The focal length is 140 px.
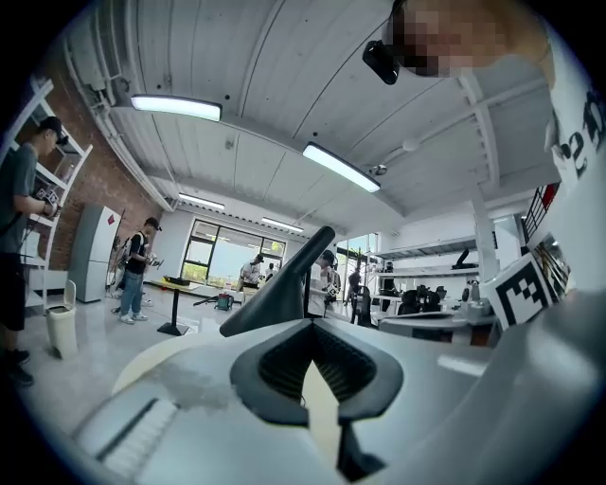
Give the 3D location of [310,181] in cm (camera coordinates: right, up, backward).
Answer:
(7.0, 104.7, -221.8)

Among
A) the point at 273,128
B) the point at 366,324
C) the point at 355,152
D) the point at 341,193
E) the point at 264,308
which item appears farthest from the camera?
the point at 341,193

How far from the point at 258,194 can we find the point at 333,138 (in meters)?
1.894

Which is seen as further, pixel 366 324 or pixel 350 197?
pixel 350 197

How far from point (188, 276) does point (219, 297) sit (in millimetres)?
1607

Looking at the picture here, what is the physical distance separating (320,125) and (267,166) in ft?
3.397

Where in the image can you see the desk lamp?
(462, 264)

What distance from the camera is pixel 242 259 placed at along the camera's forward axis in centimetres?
427.4

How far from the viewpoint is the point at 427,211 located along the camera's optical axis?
208.7 cm

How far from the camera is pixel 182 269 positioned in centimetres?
339.7

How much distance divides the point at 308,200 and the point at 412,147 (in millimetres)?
1995

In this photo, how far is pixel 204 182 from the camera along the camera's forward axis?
243.8 centimetres

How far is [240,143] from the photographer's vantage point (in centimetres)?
157.1

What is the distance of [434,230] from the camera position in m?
4.920

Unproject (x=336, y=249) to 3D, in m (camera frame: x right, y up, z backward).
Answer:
(1.127, -0.161, -5.146)

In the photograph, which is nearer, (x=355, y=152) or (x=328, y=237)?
(x=328, y=237)

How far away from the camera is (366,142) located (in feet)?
4.440

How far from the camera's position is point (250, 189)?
263.6 centimetres
